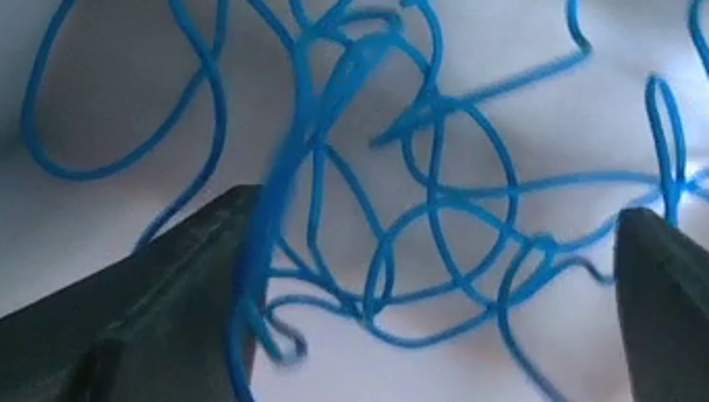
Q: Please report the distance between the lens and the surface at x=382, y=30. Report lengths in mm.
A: 176 mm
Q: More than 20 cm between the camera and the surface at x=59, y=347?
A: no
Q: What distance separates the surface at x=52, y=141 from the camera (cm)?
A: 19.7 cm
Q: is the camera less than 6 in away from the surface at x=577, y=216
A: no
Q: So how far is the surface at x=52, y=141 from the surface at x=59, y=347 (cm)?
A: 11.9 cm
